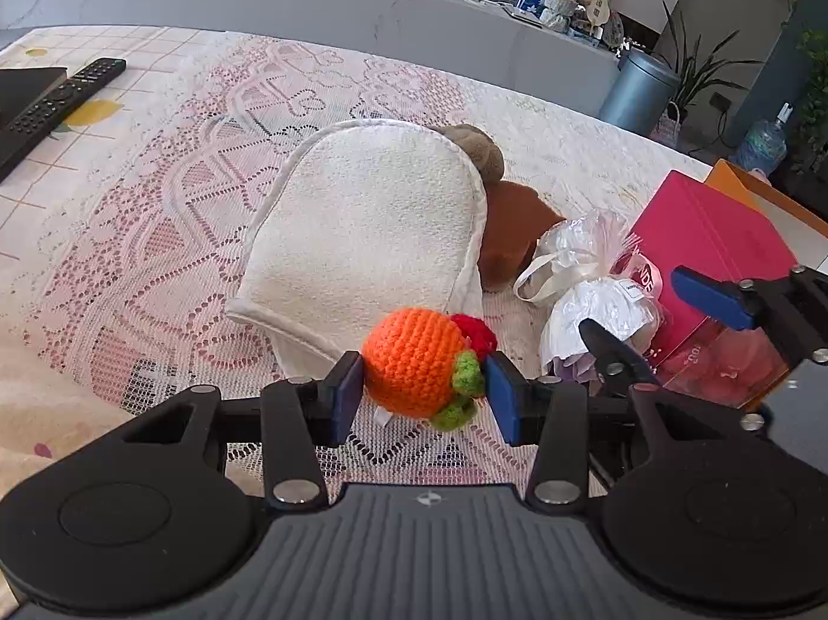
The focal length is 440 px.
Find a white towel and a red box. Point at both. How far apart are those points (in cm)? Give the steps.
White towel: pixel (367, 228), depth: about 24.4 cm
Red box: pixel (719, 240), depth: about 20.8 cm
Gap across the image: about 19.6 cm
Depth gap = 24.4 - 20.8 = 3.6 cm
Distance = sqrt(gap across the image^2 + depth gap^2) = sqrt(19.6^2 + 3.6^2) = 19.9 cm
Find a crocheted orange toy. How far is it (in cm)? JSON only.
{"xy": [418, 362], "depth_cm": 14.0}
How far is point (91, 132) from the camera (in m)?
0.29
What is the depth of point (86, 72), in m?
0.33
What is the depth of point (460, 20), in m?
1.50
